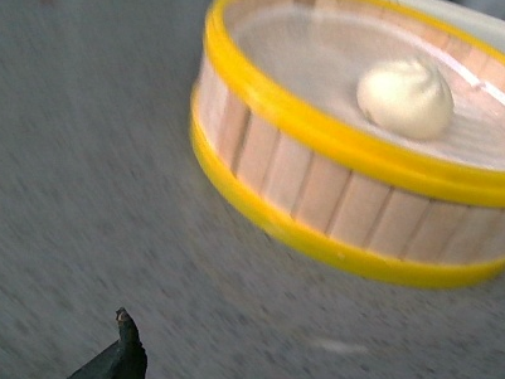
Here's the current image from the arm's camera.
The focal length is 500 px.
Is the cream-white bun to the left of the tool center point of the end effector?
Answer:
no
Going from the round yellow-rimmed wooden-slat steamer basket seen at 331,200 to the cream-white bun seen at 406,96, what are the camera-frame left/right, up/down and forward/back distances?
Answer:
right by 4.4 cm, up by 6.3 cm and forward by 6.0 cm
